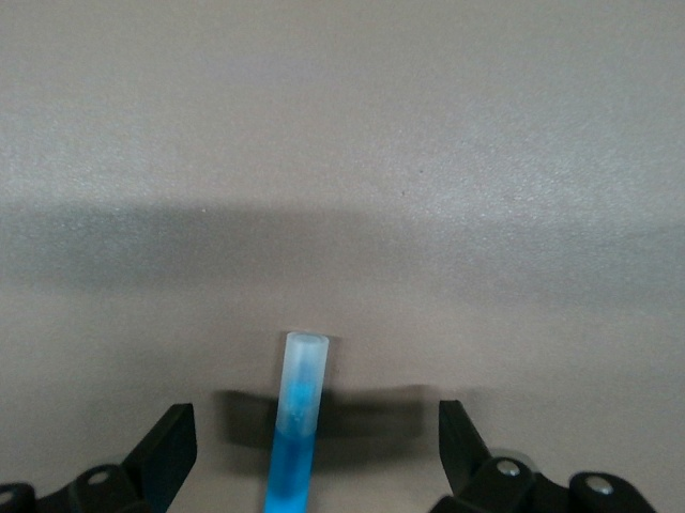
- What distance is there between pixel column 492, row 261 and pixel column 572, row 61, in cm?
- 7.6 cm
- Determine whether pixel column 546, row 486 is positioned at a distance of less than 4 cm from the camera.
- No
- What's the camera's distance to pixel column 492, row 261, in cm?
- 15.2 cm
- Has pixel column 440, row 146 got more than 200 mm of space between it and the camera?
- No
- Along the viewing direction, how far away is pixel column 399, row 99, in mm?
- 146 mm
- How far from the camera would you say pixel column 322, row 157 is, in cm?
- 14.8 cm
